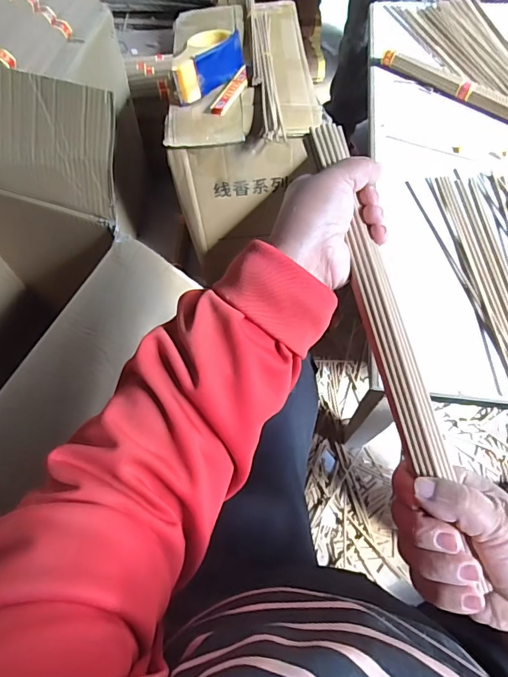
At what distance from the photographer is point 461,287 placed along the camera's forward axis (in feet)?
1.624

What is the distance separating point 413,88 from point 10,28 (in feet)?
2.097

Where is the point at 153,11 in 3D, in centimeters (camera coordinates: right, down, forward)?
(-38.2, -123.7, 163.4)

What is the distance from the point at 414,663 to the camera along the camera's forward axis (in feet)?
0.599

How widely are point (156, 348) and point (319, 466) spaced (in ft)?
2.064

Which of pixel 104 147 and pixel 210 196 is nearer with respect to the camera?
pixel 104 147

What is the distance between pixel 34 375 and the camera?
0.475m

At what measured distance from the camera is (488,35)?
2.355 ft

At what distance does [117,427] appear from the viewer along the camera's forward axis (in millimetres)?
251

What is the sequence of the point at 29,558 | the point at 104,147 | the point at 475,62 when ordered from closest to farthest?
the point at 29,558, the point at 104,147, the point at 475,62

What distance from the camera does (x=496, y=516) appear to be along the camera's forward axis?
0.794ft

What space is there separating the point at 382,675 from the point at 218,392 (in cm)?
14.9

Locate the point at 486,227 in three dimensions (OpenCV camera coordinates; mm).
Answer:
(287, -137, 532)

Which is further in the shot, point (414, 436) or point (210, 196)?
point (210, 196)

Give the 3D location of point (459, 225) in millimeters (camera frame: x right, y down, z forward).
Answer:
(254, -140, 536)

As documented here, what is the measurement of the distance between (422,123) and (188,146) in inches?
14.20

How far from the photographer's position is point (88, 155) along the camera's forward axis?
542mm

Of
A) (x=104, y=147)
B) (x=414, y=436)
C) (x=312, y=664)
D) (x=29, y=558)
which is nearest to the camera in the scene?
(x=312, y=664)

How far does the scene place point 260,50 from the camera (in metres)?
0.773

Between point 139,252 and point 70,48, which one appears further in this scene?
point 70,48

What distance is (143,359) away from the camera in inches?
10.38

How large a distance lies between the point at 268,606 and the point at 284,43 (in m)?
0.932

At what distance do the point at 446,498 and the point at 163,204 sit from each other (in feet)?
3.548
